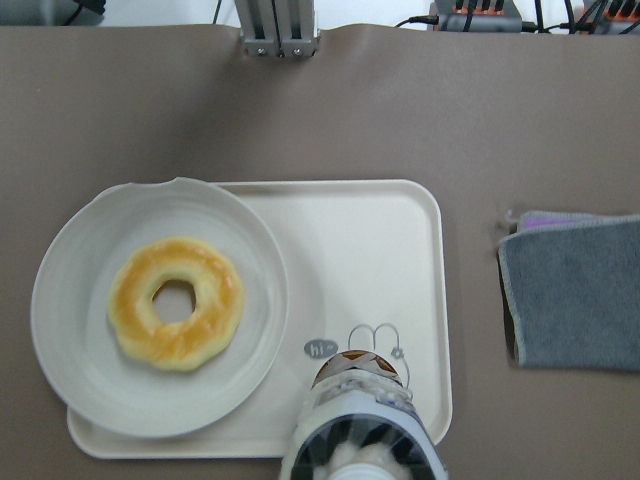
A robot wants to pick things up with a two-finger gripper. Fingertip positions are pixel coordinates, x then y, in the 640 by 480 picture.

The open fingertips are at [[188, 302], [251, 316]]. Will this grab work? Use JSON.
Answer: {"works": true}

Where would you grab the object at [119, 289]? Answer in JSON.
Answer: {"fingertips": [[89, 309], [189, 302]]}

